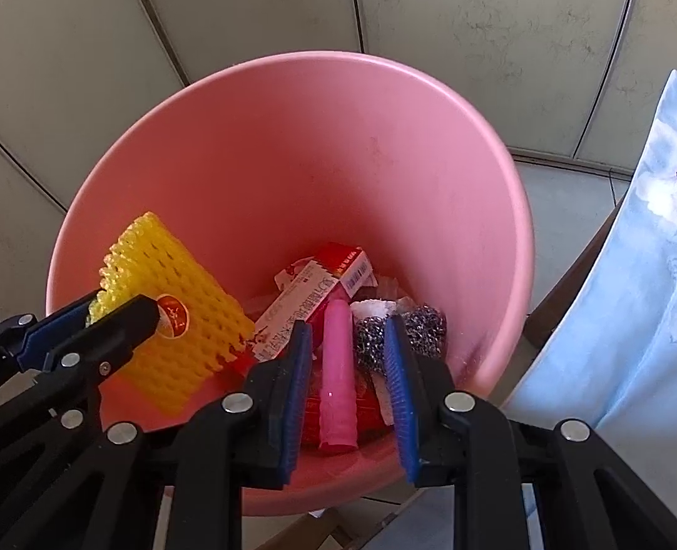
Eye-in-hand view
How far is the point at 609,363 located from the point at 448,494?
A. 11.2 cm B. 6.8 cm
B. 6.8 cm
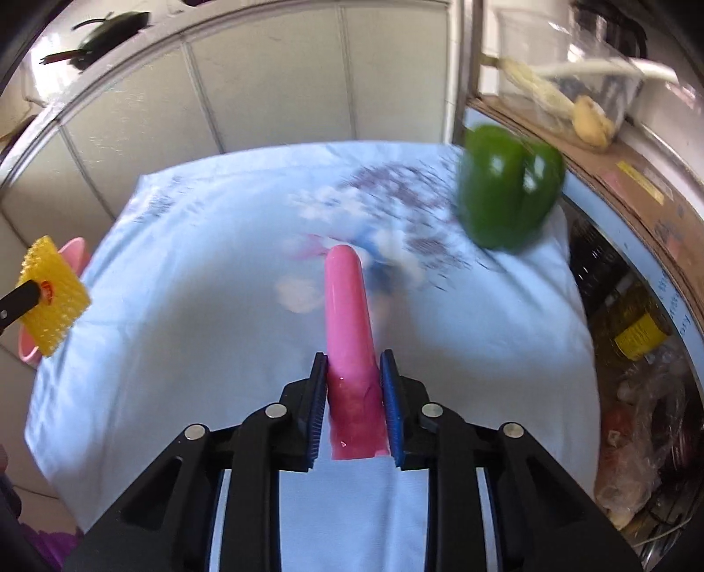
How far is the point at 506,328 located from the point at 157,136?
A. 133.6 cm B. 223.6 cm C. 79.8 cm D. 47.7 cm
C. 79.8 cm
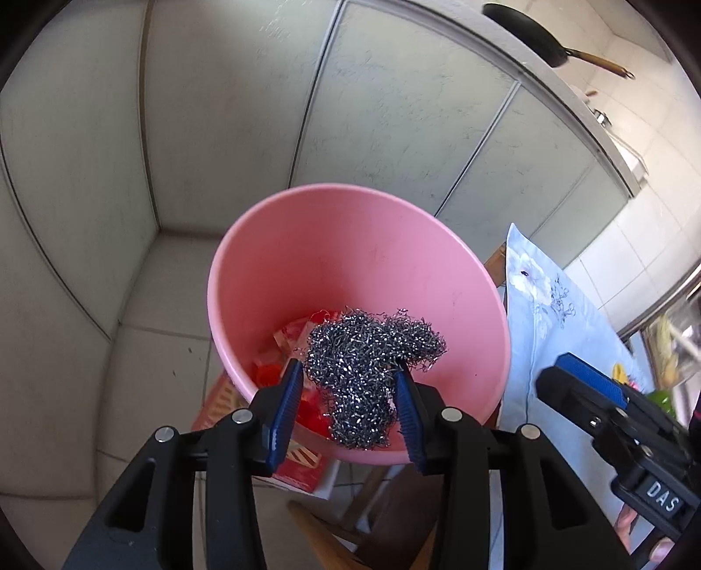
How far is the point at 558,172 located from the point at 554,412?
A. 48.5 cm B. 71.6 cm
B. 71.6 cm
